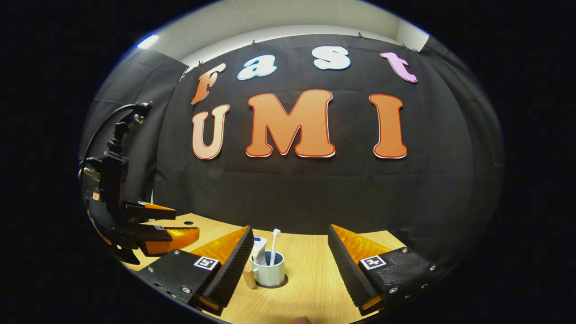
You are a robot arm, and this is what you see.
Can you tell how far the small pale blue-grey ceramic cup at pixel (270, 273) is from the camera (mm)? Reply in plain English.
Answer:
Somewhere near 230mm.
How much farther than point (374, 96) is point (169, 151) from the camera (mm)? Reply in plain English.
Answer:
226mm farther.
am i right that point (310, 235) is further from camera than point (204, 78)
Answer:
no
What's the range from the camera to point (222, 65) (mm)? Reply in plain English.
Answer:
626mm or so.
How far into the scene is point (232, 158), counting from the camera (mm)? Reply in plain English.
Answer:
I'd say 601mm.
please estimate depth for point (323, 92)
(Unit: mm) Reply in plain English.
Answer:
Somewhere near 487mm.
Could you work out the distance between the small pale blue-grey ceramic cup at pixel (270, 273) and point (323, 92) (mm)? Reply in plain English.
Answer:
Estimated: 675mm.
